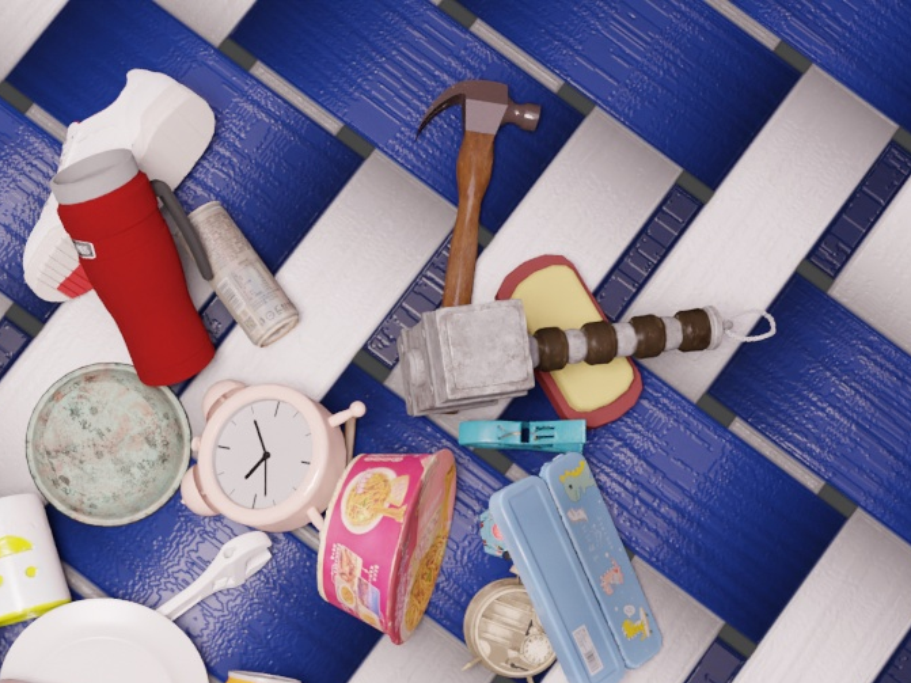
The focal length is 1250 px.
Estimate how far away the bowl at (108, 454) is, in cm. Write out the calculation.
Edge pixels: (25, 444), (191, 444)
Actual span parallel to the image plane ~ 15.5 cm
Span in pixels = 191 - 25 = 166 px
Depth = focal length * actual span / span in pixels = 1250 * 15.5 / 166 = 116.7 cm
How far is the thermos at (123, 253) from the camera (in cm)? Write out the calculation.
Edge pixels: (84, 158), (183, 382)
Actual span parallel to the image plane ~ 21.9 cm
Span in pixels = sqrt((183 - 84)**2 + (382 - 158)**2) = 245 px
Depth = focal length * actual span / span in pixels = 1250 * 21.9 / 245 = 111.7 cm
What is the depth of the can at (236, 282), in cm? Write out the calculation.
Edge pixels: (191, 210), (281, 338)
Actual span parallel to the image plane ~ 14.8 cm
Span in pixels = sqrt((281 - 191)**2 + (338 - 210)**2) = 156 px
Depth = focal length * actual span / span in pixels = 1250 * 14.8 / 156 = 118.6 cm
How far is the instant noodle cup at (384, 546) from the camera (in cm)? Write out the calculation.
Edge pixels: (396, 454), (396, 644)
Actual span parallel to the image plane ~ 16.9 cm
Span in pixels = 644 - 454 = 190 px
Depth = focal length * actual span / span in pixels = 1250 * 16.9 / 190 = 111.2 cm
